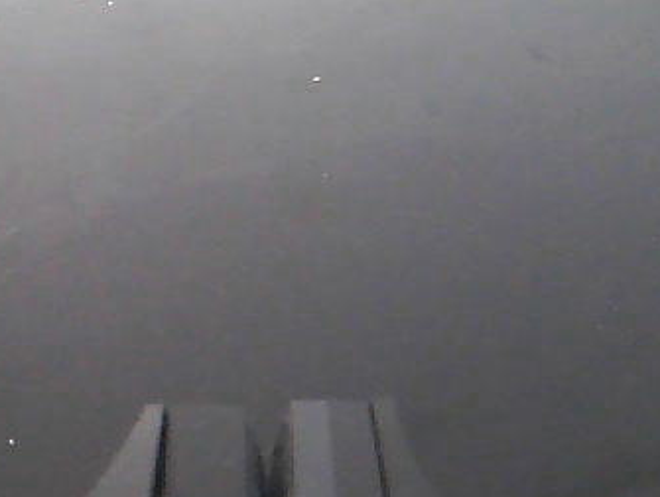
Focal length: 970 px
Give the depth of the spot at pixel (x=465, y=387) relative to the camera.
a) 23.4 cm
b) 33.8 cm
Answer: b
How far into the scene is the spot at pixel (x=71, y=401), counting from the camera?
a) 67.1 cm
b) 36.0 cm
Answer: b
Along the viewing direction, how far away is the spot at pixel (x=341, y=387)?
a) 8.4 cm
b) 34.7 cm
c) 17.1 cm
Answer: b
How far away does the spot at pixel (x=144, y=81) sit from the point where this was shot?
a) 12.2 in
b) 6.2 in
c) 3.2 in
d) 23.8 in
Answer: d
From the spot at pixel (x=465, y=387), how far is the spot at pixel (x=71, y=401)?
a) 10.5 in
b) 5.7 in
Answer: b
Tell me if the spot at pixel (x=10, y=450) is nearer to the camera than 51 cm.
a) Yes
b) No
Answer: a
